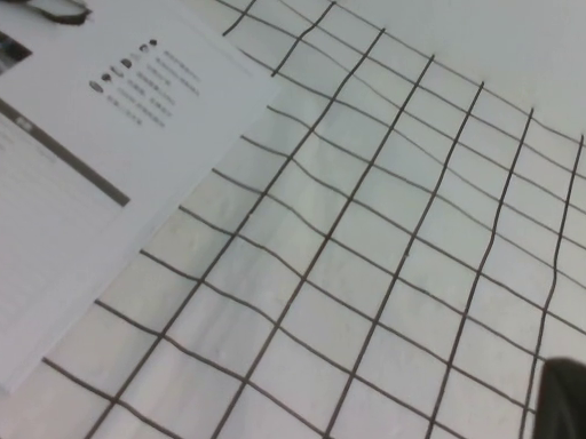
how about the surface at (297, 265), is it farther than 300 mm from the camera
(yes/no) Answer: Yes.
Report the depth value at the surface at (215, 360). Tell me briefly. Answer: Maybe 351 mm.
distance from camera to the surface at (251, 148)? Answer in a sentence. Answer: It's roughly 455 mm from the lens.
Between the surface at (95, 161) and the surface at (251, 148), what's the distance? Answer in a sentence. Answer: The distance is about 102 mm.
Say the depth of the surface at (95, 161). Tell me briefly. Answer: 399 mm from the camera.
